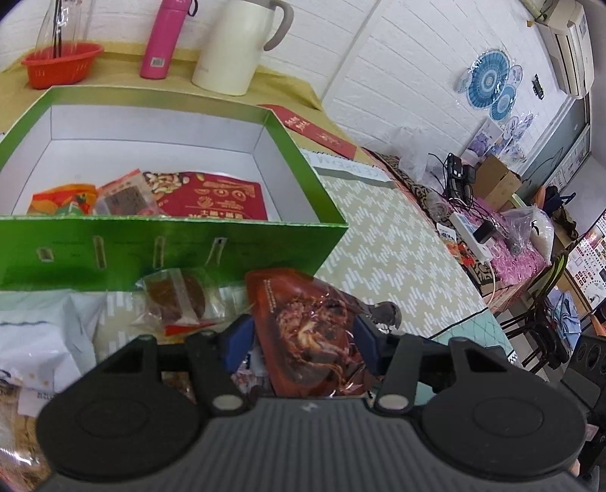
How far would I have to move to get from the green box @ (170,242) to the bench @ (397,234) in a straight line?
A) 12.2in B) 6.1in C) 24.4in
A)

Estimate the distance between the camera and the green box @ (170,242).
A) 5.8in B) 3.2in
A)

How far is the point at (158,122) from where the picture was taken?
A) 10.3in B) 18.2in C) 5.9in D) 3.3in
A)

